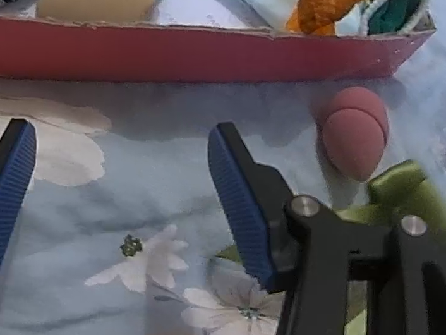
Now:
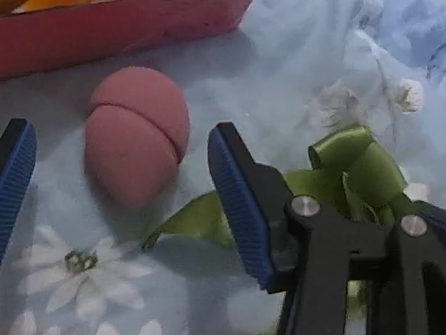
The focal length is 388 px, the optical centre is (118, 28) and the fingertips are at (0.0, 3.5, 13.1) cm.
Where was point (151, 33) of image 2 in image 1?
[354, 68]
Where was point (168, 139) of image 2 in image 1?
[384, 142]
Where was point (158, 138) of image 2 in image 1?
[381, 134]
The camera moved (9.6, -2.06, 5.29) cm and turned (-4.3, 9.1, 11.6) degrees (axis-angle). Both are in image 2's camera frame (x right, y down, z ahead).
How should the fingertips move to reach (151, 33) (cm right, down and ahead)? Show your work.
Match in image 1: (354, 68)
Lens distortion: too large to triangulate
Depth ≈ 16.8 cm
Right of the camera = (x − centre x) × depth / focal length = (151 − 118) × 16.8 / 388 = 1.4 cm
Down from the camera = (y − centre y) × depth / focal length = (33 − 28) × 16.8 / 388 = 0.2 cm
From the fingertips = (right, down, depth) − fingertips = (1.4, 0.2, 16.8) − (0.0, 3.5, 13.1) = (1.4, -3.3, 3.7) cm
Between the fingers? no
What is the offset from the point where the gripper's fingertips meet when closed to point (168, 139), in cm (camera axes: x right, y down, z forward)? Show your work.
Match in image 1: (384, 142)
Lens distortion: too large to triangulate
Depth ≈ 12.4 cm
Right of the camera ≈ 1.7 cm
Down from the camera ≈ 3.7 cm
From the fingertips = (right, down, depth) − fingertips = (1.7, 3.7, 12.4) − (0.0, 3.5, 13.1) = (1.7, 0.2, -0.7) cm
Between the fingers? yes
